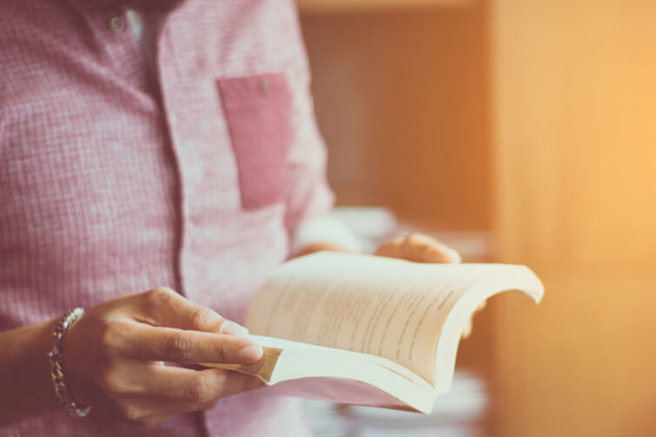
1. The silver bracelet near column 59, row 371: how long? Give it in inches. Number only.
2.9
2. between the silver bracelet near column 59, row 371 and the shirt pocket which is further from camera
shirt pocket
3. Guess how far the open book is from the lens. Give it in inches. Number only.
29.0
4. Give the true size of the shirt pocket along its longest axis. Give it in inches. Number only.
4.7
